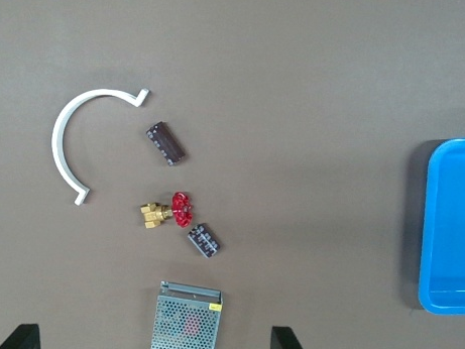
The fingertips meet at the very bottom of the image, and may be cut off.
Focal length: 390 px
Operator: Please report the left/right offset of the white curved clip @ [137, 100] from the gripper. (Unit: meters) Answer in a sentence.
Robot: Seen from the wrist camera, the white curved clip @ [137, 100] is offset from the fingertips by 0.050 meters left.
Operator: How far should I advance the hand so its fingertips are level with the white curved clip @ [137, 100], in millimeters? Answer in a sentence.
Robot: Looking down the gripper's axis, the fingertips are behind the white curved clip @ [137, 100] by 409 millimeters.
